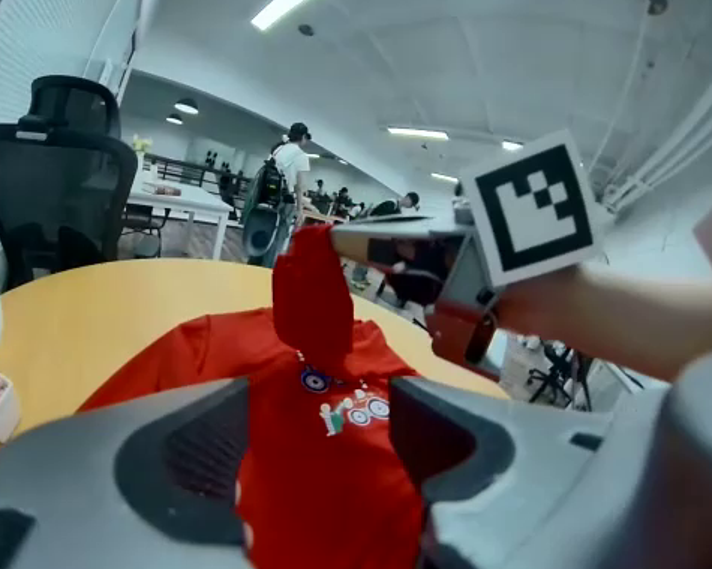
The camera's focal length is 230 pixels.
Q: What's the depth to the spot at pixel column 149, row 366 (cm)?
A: 19.4 cm
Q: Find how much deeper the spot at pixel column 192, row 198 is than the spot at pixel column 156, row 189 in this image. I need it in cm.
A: 25.6 cm
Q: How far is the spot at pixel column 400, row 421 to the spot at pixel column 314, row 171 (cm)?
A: 566.6 cm
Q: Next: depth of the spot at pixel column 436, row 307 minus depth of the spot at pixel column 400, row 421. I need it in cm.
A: 6.5 cm
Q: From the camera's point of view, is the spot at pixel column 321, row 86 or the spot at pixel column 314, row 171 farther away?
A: the spot at pixel column 314, row 171
